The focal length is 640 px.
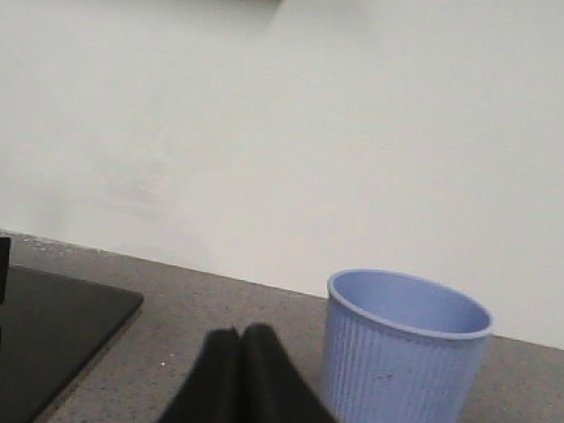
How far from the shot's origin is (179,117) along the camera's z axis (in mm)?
586

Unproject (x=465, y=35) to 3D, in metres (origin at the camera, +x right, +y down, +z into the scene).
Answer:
(0.152, -0.146, 0.545)

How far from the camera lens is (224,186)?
0.60 meters

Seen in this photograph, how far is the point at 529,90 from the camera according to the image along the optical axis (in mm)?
551

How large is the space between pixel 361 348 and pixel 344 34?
1.092 feet

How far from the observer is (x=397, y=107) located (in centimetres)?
56.5

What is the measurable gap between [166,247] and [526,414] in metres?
0.34

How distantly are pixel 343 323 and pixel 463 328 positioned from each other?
0.07m

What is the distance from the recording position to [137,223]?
614 mm

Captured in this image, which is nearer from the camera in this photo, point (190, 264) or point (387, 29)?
point (387, 29)

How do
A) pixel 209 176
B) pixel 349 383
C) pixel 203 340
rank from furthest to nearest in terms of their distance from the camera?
pixel 209 176 → pixel 203 340 → pixel 349 383

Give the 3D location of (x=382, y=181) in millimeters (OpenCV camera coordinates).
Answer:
(89, -27, 581)

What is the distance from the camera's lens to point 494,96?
1.820ft

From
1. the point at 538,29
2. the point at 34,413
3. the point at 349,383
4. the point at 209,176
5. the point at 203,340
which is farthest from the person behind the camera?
the point at 209,176

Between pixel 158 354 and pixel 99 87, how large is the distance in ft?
0.89

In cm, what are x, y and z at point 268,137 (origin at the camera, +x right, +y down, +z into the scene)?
(-1.2, -6.8, 58.2)

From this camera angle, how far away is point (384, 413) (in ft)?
1.00

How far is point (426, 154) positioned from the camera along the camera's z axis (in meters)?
0.57

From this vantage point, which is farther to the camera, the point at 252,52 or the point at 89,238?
the point at 89,238

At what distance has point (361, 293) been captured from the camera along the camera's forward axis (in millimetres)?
358

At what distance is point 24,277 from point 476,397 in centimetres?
35.6

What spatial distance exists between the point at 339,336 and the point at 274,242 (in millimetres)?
295

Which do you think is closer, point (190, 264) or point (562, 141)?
point (562, 141)
